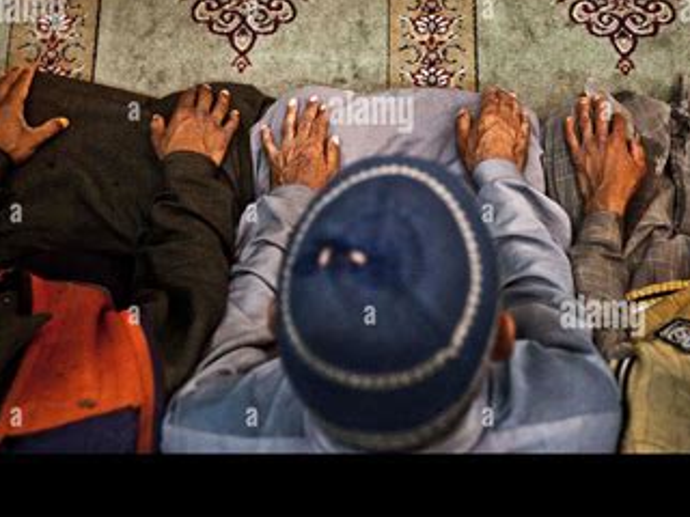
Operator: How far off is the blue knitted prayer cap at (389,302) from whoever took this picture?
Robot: about 138.7 cm
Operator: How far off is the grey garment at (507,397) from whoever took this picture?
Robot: about 160.0 cm
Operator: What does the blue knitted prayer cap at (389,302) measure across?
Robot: about 17.8 cm
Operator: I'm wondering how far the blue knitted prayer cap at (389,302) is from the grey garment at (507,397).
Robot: about 26.5 cm
